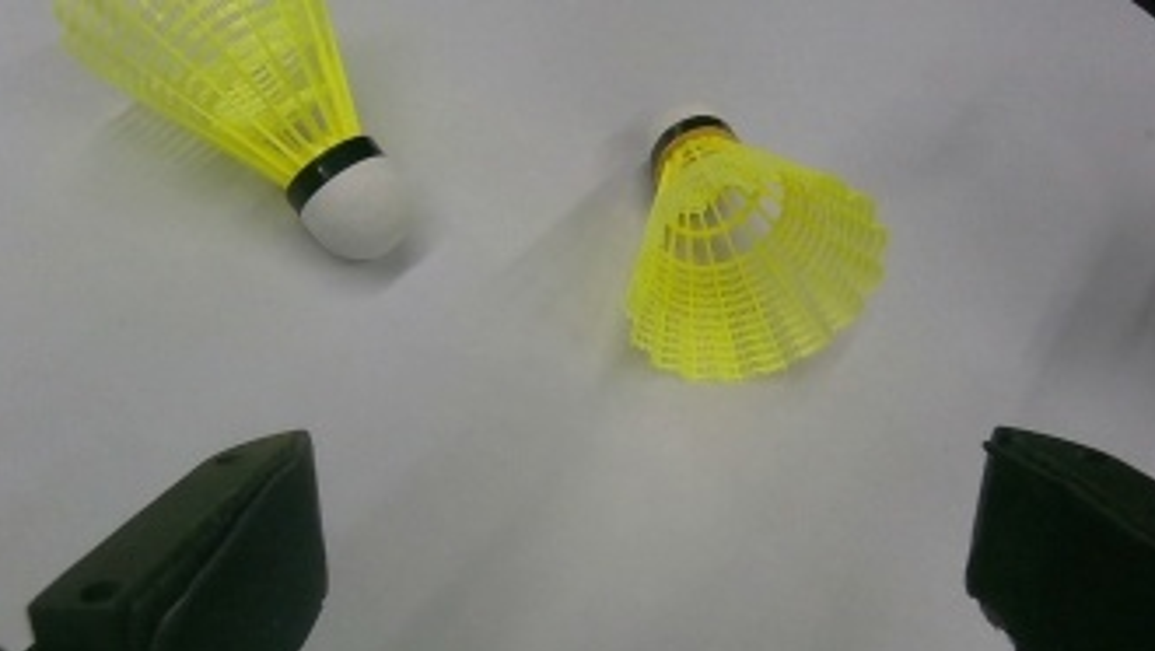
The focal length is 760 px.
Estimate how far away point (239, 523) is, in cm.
7.6
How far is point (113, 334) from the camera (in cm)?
17.5
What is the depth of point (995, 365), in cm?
23.9
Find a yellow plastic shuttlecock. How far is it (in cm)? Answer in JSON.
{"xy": [757, 271], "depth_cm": 21.6}
